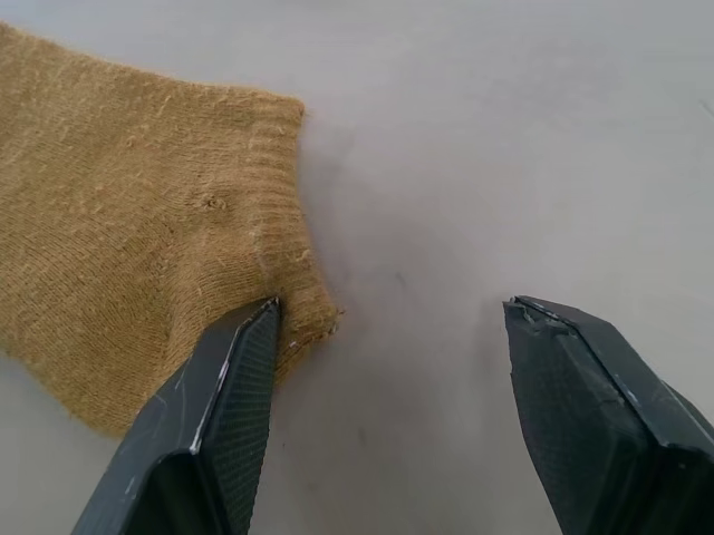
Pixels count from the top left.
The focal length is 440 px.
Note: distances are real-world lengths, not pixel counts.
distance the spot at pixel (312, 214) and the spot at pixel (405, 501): About 7.2 centimetres
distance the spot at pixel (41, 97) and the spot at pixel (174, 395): About 12.0 centimetres
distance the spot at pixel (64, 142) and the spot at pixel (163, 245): About 4.9 centimetres
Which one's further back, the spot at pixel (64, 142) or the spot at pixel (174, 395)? The spot at pixel (64, 142)
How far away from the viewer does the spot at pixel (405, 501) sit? About 9.3 centimetres
